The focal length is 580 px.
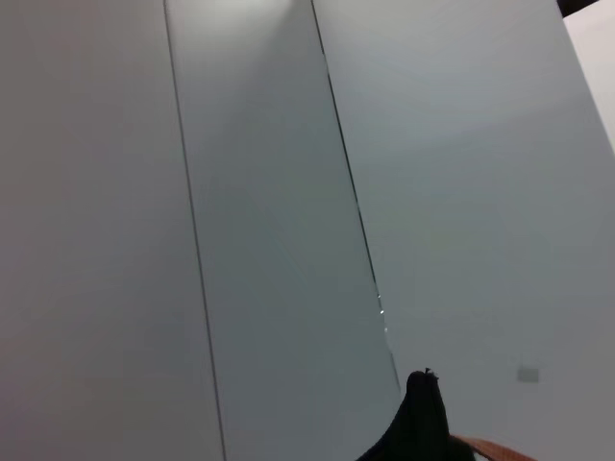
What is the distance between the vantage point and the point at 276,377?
73.5cm

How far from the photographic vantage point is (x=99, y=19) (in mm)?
649

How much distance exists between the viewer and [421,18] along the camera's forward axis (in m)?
1.067

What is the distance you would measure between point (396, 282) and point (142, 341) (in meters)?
0.544

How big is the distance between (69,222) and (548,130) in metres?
0.709

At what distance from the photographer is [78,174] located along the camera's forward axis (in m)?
0.558

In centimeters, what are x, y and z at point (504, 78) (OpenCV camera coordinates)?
(32.9, -25.2, 95.8)

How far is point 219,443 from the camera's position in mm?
616

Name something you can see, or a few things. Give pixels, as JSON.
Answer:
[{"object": "bag", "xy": [418, 424]}]

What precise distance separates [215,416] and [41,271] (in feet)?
0.796

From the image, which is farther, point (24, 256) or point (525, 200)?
point (525, 200)

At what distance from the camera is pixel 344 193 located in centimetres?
106.2

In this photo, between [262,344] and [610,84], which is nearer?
[262,344]

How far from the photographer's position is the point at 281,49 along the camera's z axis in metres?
1.056

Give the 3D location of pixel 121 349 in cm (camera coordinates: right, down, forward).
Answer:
(-16.4, 10.6, 53.7)

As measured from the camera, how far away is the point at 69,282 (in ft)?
1.679

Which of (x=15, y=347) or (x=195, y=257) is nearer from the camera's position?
(x=15, y=347)

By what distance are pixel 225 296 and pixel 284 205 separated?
236 millimetres
